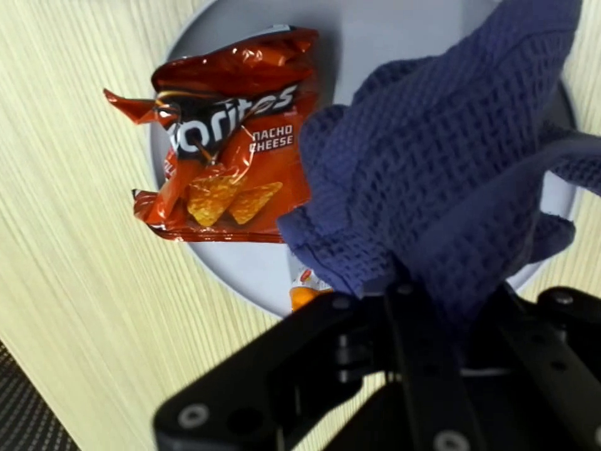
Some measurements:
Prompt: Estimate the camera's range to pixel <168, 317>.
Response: 43 centimetres

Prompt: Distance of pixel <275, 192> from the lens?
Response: 27 centimetres

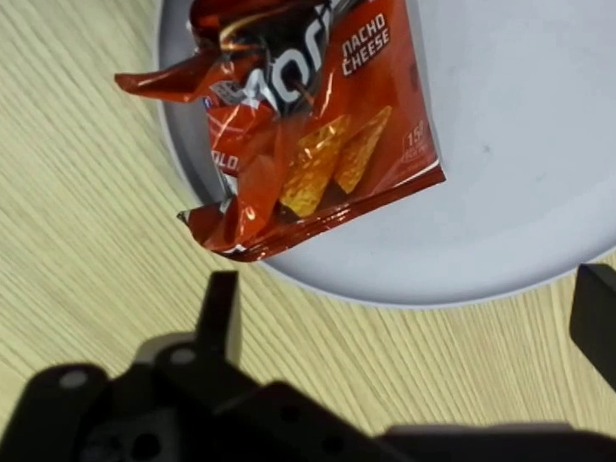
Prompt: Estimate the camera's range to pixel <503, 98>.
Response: 28 centimetres

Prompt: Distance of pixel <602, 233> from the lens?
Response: 33 centimetres

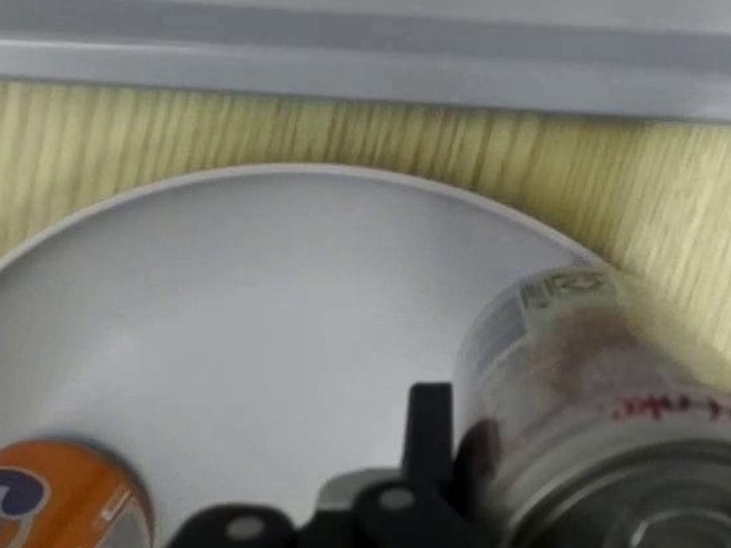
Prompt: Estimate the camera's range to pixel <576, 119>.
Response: 25 centimetres

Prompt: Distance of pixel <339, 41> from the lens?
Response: 24 centimetres

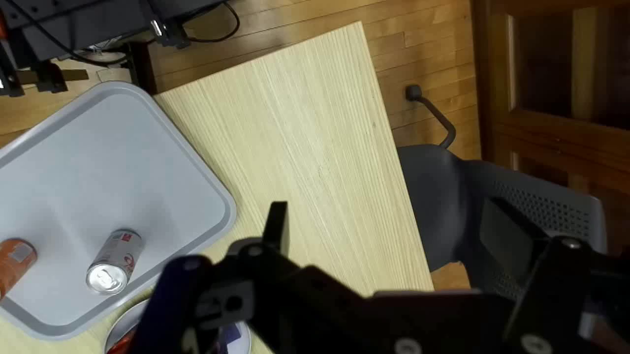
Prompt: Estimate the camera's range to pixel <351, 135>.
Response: 65 centimetres

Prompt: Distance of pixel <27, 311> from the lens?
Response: 61 centimetres

